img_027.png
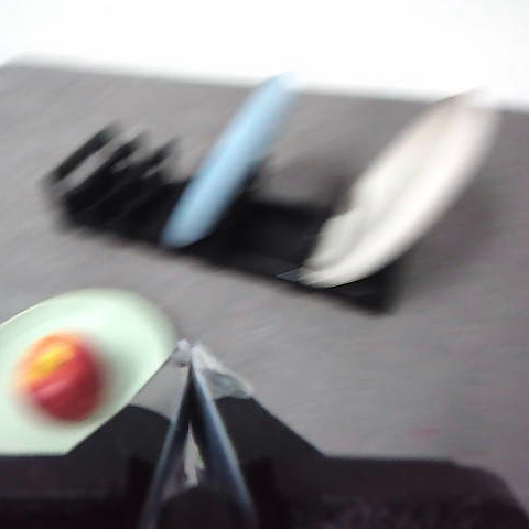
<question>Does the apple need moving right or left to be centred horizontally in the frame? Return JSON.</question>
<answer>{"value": "right"}</answer>
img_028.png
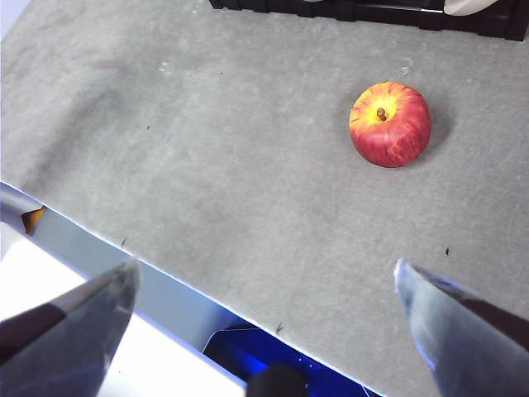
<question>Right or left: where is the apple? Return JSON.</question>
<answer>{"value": "right"}</answer>
